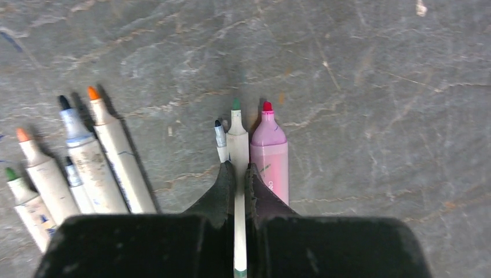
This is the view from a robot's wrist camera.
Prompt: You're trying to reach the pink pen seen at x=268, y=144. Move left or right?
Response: right

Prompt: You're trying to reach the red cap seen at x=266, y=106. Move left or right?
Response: right

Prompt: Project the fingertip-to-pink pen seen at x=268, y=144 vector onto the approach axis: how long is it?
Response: 0.4 in

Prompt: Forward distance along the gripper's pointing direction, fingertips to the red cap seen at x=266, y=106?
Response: 1.1 in

